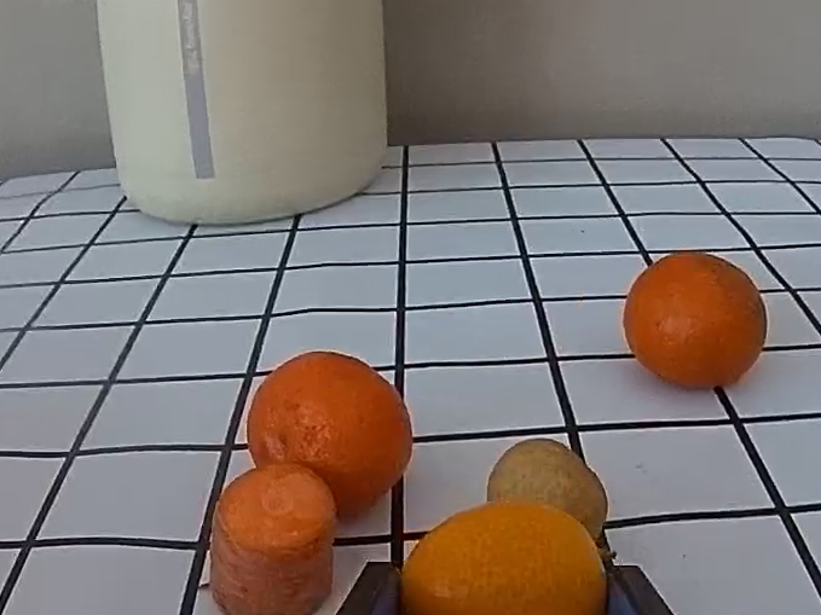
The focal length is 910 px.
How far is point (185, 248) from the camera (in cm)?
35.8
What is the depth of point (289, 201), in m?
0.38
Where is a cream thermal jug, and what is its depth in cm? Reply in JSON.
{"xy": [240, 0], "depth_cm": 32.9}
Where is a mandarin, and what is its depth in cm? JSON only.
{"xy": [697, 317], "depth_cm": 24.6}
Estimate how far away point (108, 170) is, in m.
0.45
